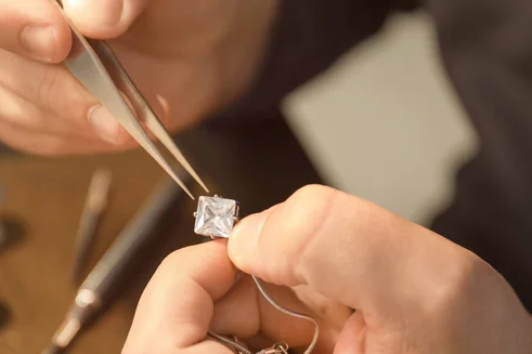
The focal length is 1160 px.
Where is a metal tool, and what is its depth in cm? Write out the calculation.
Pixel: (91, 218)
Edge pixels: (74, 279), (104, 169)
Apparent span = sqrt((104 - 74)**2 + (279 - 169)**2) = 114 px
Actual span ~ 4.3 cm
Depth = focal length * actual span / apparent span = 1160 * 4.3 / 114 = 43.8 cm
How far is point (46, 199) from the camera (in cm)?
44.1
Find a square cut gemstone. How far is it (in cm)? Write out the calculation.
Pixel: (215, 217)
Edge pixels: (195, 232), (234, 200)
Apparent span = sqrt((234 - 195)**2 + (232 - 200)**2) = 50 px
Actual span ~ 1.4 cm
Depth = focal length * actual span / apparent span = 1160 * 1.4 / 50 = 32.5 cm
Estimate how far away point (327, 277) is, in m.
0.294
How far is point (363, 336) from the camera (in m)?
0.308
